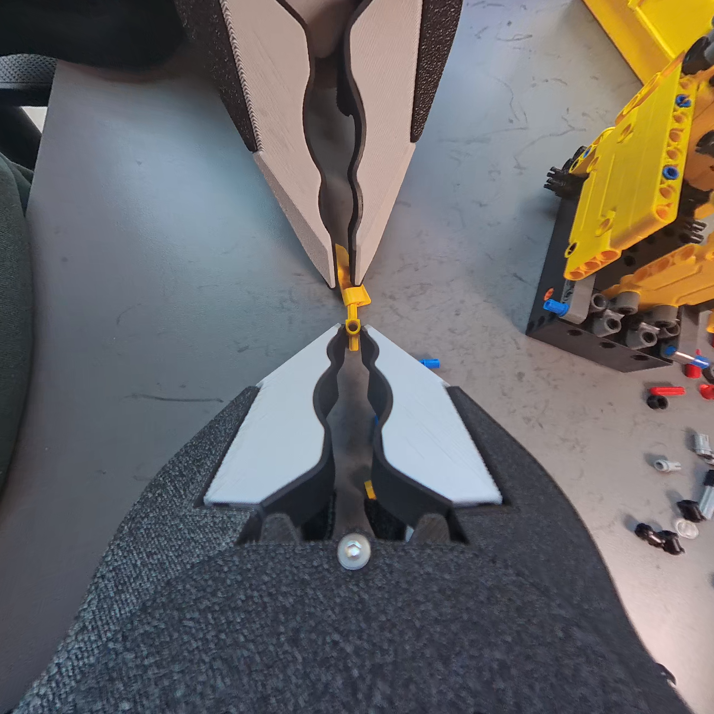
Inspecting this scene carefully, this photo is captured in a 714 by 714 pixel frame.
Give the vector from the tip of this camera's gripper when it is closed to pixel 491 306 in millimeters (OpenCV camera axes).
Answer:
(74, -13, 11)

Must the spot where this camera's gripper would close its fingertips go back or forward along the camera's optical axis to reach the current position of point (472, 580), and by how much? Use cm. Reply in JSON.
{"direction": "back", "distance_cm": 10.5}

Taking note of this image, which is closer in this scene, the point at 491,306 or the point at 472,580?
the point at 472,580

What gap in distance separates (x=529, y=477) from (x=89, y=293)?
20.2 cm

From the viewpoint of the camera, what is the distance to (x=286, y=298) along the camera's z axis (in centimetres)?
15.8

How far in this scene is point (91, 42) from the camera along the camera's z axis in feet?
0.547

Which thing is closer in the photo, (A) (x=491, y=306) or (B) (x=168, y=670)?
(B) (x=168, y=670)

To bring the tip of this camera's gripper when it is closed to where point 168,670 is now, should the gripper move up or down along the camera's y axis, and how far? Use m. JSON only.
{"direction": "down", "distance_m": 0.056}

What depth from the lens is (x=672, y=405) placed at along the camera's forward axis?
6.25 inches

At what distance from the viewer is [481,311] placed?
16.3cm

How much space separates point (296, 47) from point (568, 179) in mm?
150

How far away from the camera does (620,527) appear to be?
145mm

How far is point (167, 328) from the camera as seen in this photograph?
15.1 centimetres

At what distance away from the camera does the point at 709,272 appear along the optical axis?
105 millimetres

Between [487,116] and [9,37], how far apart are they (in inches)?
11.52

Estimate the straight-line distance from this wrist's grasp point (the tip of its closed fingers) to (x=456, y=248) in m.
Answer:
0.075

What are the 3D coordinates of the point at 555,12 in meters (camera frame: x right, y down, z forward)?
(0.139, -0.241, 0.210)

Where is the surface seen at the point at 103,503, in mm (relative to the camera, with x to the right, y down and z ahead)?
(-113, 65, 133)

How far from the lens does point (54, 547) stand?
5.06 inches

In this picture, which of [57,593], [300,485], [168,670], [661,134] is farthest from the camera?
[57,593]

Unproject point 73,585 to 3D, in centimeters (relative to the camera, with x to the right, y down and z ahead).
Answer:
(-11.9, 9.7, 12.6)

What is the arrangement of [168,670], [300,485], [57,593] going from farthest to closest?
[57,593] → [300,485] → [168,670]

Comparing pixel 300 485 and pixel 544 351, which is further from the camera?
pixel 544 351

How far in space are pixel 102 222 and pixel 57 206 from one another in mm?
26

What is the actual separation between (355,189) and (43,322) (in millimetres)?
164

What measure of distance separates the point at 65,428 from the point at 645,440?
0.284 metres

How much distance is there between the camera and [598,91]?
19.8cm
